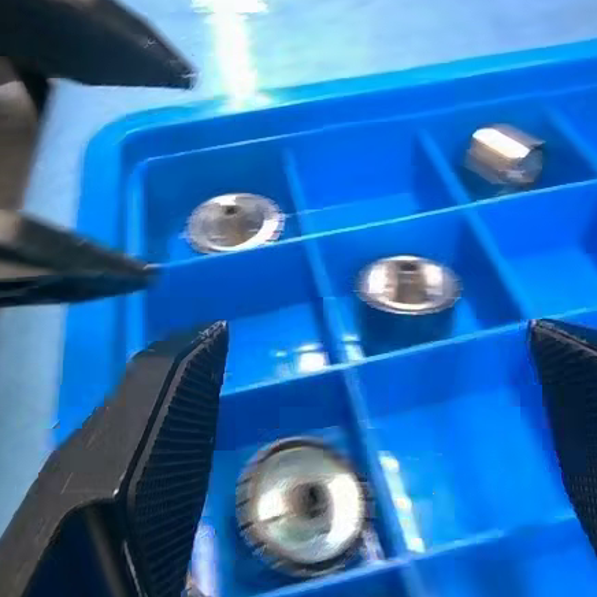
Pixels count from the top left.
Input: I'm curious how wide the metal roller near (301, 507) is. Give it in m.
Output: 0.035 meters
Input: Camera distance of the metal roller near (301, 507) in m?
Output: 0.142 meters
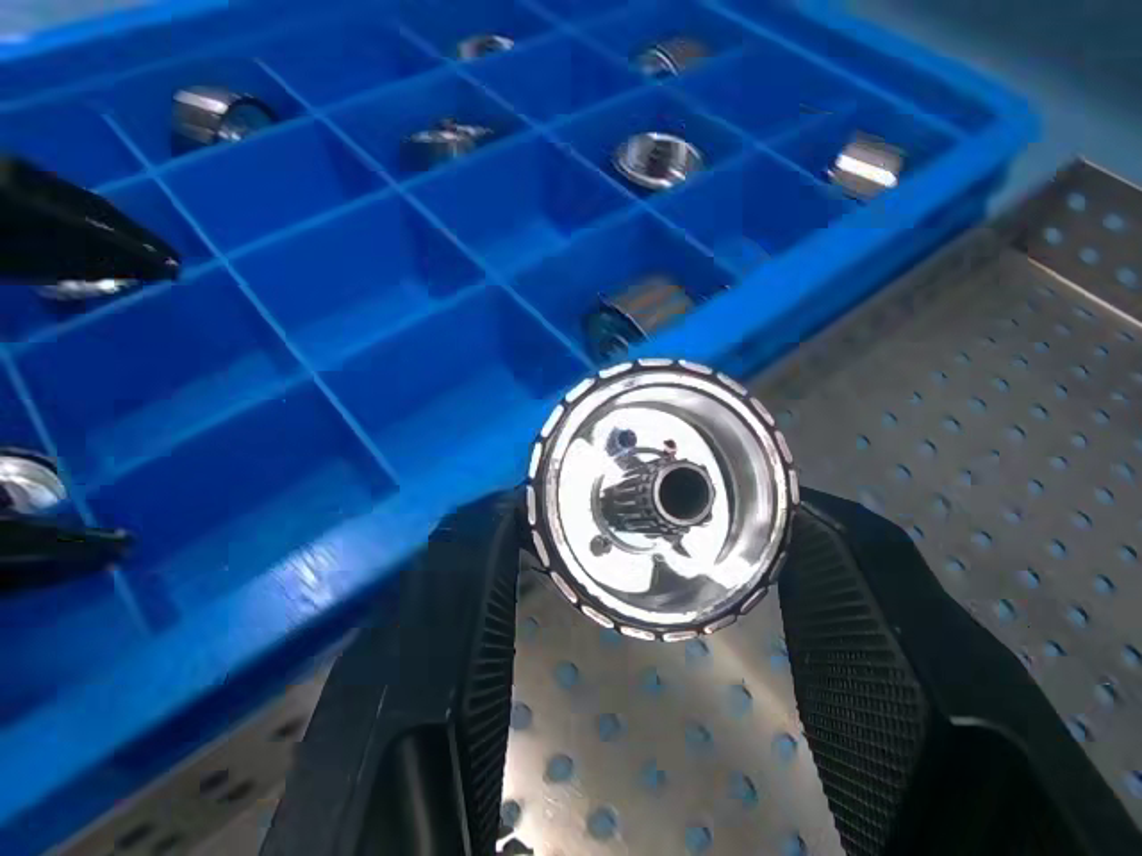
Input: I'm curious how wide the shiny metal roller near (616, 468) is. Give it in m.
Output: 0.035 meters
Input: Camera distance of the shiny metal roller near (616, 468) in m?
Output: 0.098 meters
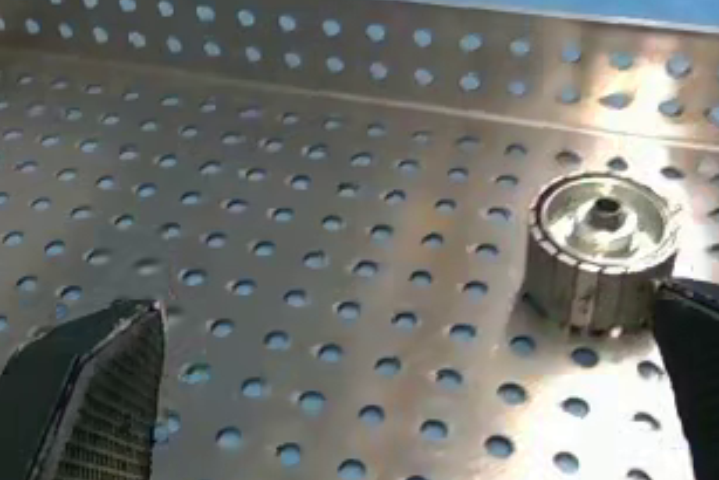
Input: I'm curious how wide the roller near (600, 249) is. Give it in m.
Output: 0.033 meters
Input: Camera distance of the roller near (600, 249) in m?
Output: 0.213 meters
